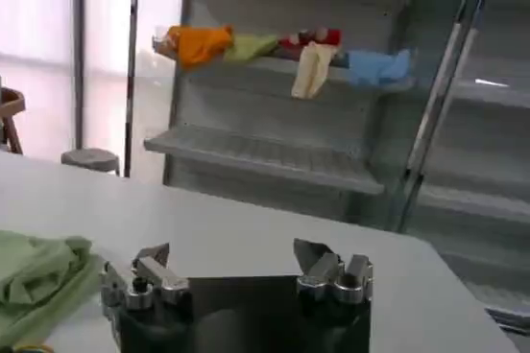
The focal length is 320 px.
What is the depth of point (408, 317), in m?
0.391
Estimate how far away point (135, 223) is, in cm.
51.2
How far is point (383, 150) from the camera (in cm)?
133.5
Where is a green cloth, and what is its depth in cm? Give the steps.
Pixel: (252, 45)
Edge pixels: (228, 48), (274, 48)
Size in the image = 274 - 228 = 46 px
Physical size ≈ 15.4 cm
Distance = focal length * physical size / size in the image = 320 * 15.4 / 46 = 107.1 cm
